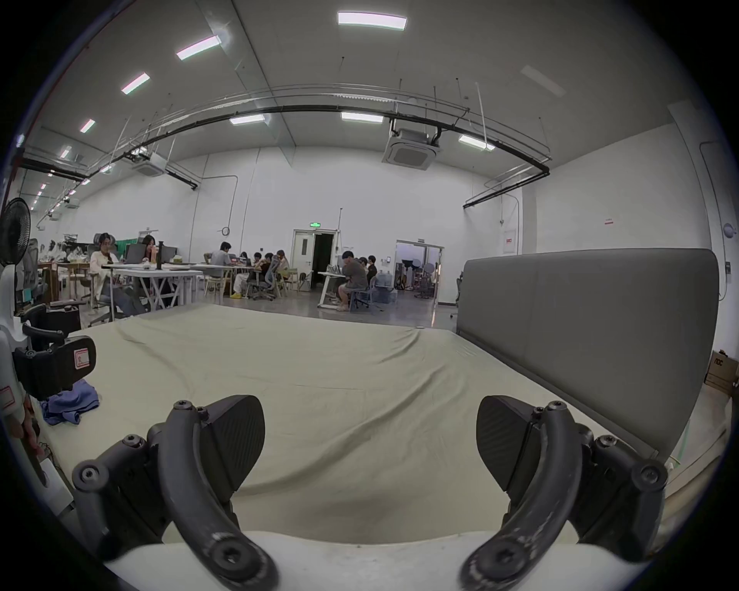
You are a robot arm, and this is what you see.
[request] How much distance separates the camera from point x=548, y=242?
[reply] around 5.62m
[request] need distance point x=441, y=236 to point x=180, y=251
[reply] around 10.07m
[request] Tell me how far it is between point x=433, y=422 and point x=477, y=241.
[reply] around 8.34m
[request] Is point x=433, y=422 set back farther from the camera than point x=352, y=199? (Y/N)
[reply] N
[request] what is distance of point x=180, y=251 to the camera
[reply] around 6.42m
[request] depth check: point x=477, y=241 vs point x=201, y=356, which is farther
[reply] point x=477, y=241
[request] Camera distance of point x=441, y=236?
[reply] around 7.32m
